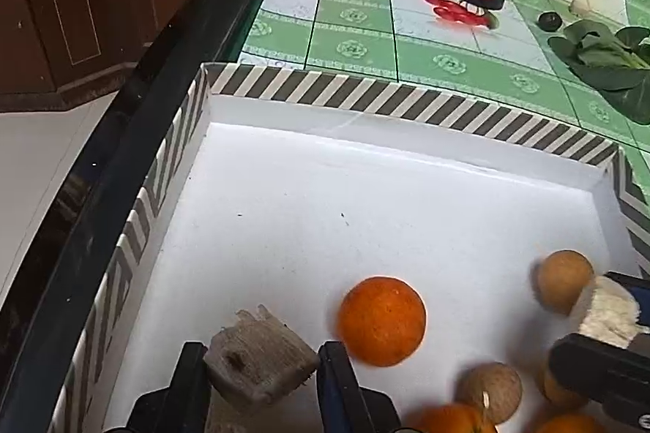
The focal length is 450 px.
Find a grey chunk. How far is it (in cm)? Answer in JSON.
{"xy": [257, 361], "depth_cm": 10.8}
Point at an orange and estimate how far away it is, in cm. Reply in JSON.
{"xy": [383, 315], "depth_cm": 14.1}
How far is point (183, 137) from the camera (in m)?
0.18
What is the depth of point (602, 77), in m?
0.27
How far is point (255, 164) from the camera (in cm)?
21.0
